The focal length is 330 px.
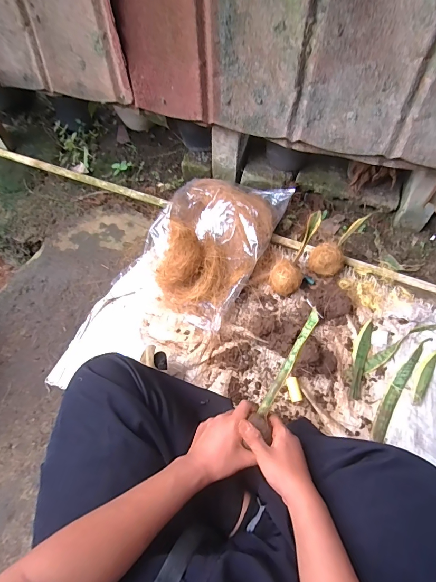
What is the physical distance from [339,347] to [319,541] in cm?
45.3

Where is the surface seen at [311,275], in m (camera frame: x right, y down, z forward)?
(0.245, -0.039, 0.866)

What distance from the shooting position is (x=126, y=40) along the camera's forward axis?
0.685 m

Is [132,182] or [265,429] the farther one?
[132,182]

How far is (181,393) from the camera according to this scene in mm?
590

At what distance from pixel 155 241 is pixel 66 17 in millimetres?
511

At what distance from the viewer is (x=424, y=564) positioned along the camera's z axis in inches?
16.24

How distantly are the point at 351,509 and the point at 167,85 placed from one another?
0.858m

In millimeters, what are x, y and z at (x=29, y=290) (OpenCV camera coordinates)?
(-489, -1, 857)

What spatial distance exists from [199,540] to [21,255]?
3.140 ft

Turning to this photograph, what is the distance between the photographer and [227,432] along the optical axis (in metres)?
0.503

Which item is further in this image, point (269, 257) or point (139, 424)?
point (269, 257)

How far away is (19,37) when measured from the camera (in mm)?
775

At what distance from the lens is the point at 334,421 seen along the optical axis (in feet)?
2.224

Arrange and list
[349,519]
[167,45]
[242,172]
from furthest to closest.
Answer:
1. [242,172]
2. [167,45]
3. [349,519]

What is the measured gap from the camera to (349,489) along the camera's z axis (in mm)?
444

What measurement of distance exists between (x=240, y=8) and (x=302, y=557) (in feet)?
2.736

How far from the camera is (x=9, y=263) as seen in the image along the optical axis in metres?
1.089

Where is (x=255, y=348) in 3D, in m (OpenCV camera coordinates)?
(0.088, 0.134, 0.775)

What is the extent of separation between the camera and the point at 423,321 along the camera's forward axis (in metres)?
0.783

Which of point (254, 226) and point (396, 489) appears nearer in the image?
point (396, 489)

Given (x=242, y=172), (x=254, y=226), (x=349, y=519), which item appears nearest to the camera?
(x=349, y=519)

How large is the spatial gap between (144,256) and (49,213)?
36.8cm
